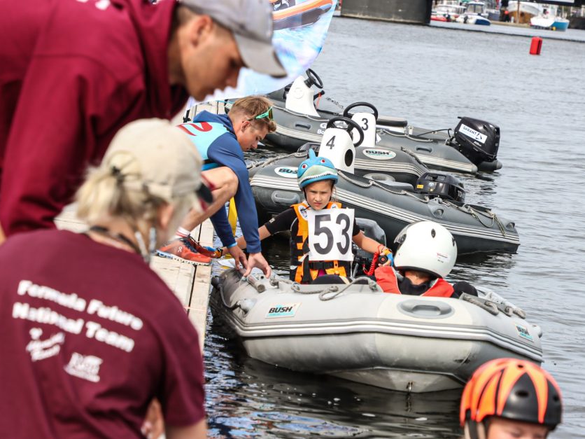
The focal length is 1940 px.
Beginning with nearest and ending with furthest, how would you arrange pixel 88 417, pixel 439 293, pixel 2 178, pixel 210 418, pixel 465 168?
pixel 88 417
pixel 2 178
pixel 210 418
pixel 439 293
pixel 465 168

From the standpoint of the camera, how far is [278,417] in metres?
11.4

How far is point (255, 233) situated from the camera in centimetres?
1293

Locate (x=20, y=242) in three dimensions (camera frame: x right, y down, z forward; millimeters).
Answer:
(-570, 48, 4069)

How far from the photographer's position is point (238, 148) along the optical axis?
44.9ft

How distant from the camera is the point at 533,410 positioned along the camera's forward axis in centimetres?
653

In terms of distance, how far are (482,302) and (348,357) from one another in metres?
1.16

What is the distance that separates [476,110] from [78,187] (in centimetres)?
5342

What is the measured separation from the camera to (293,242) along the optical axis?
1468 cm

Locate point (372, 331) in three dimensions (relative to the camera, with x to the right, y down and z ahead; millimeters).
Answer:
(485, 677, 11749)

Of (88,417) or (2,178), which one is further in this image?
(2,178)

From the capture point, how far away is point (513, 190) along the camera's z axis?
32792 millimetres

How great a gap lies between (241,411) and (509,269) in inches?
431

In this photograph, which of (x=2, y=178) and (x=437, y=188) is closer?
(x=2, y=178)

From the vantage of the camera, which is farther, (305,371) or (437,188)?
(437,188)

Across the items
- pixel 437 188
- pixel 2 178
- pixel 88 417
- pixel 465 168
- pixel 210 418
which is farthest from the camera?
pixel 465 168

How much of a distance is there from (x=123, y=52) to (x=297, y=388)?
780 cm

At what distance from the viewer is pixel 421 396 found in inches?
487

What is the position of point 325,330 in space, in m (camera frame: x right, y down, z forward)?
(0.20, 0.70, 12.15)

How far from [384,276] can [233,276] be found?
1.56 metres

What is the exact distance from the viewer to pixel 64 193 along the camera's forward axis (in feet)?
15.6

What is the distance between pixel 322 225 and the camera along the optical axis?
47.5ft

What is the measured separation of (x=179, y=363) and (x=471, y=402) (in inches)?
112
